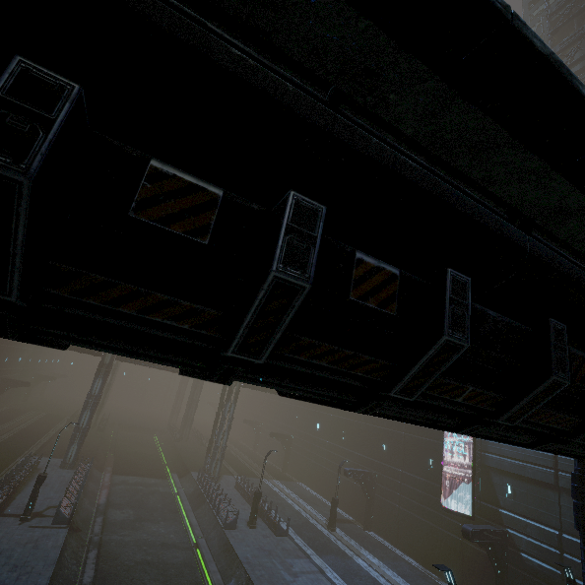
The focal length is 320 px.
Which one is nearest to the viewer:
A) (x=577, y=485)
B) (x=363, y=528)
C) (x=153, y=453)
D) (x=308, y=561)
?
(x=577, y=485)

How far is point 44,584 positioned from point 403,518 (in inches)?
985

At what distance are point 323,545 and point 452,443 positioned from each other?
12797 mm

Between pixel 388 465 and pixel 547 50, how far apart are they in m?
34.3

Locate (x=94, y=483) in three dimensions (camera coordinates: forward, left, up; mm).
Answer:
(28864, 18287, -17495)

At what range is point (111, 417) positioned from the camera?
59.2 m

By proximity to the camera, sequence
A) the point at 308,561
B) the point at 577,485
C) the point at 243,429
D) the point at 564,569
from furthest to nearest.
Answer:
the point at 243,429, the point at 308,561, the point at 564,569, the point at 577,485

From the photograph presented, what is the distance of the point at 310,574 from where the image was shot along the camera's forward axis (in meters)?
19.8

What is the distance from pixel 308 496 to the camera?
35893mm

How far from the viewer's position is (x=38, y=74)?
1342 mm

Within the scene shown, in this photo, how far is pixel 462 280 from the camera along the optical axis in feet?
7.82

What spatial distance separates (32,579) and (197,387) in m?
39.5

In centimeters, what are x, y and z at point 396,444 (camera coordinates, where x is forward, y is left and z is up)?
(3024, -992, -1445)

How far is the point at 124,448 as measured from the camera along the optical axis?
43702 mm

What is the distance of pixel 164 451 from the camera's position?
43.7 meters

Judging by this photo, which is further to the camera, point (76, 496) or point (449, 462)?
point (449, 462)

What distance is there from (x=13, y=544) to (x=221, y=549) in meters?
12.0

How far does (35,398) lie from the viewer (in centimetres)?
6186

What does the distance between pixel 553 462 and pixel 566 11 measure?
185ft

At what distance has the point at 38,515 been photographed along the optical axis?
19758 mm

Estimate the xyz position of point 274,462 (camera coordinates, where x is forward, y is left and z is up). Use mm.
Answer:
(49438, 2852, -26516)

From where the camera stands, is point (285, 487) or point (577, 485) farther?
point (285, 487)

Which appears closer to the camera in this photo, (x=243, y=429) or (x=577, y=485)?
(x=577, y=485)
